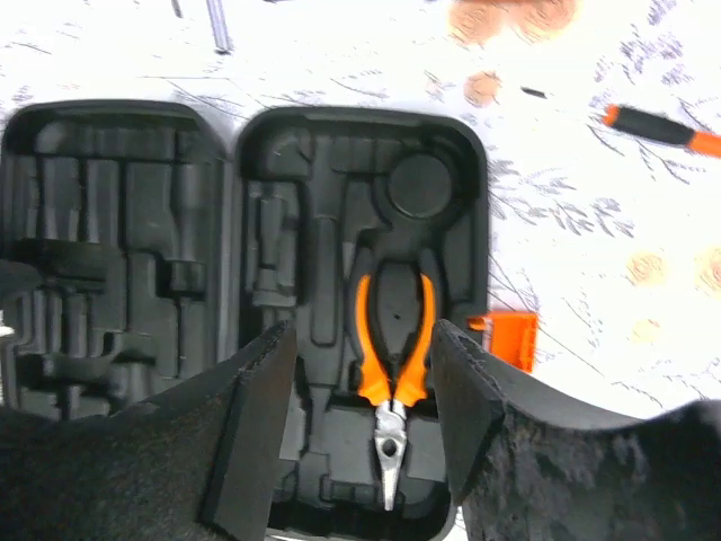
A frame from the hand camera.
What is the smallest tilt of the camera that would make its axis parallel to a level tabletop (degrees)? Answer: 80°
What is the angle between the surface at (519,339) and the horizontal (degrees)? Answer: 5°
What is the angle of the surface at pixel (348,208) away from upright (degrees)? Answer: 77°
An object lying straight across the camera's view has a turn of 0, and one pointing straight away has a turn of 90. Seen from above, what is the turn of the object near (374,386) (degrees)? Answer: 86°
